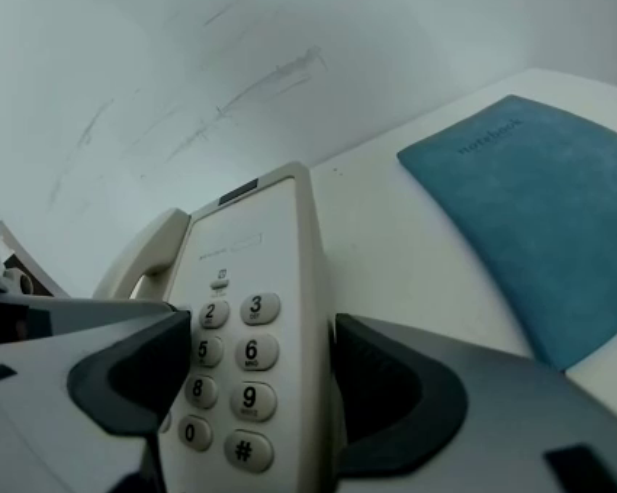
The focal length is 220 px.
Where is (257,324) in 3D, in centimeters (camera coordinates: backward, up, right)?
(-9.6, -3.5, -2.2)

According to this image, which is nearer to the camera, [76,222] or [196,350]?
[196,350]

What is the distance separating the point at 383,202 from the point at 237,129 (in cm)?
22.6

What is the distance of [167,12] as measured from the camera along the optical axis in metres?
0.15

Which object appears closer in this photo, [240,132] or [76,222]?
[240,132]

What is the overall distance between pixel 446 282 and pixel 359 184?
13.9 centimetres

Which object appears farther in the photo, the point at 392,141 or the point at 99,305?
the point at 392,141

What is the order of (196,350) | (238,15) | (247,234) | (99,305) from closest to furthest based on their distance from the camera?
1. (99,305)
2. (196,350)
3. (247,234)
4. (238,15)

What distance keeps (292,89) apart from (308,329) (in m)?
0.29

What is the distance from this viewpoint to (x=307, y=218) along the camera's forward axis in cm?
11.7

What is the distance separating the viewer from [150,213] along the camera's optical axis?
1.222 feet

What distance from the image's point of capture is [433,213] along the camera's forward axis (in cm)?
16.9

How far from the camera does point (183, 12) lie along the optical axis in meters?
0.16

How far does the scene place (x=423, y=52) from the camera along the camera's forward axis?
214mm

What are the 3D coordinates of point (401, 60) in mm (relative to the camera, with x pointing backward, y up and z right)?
(-222, 231, 135)

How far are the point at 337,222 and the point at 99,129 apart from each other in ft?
1.46

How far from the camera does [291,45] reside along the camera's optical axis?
20.7 cm

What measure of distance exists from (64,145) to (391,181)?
2.026 feet

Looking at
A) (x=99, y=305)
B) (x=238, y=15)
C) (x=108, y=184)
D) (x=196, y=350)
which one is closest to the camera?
(x=99, y=305)

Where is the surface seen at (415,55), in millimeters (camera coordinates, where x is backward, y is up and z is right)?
(-217, 236, 156)

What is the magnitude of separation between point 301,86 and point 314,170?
0.12 meters

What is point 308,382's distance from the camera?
3.27 inches

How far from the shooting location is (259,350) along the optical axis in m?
0.09
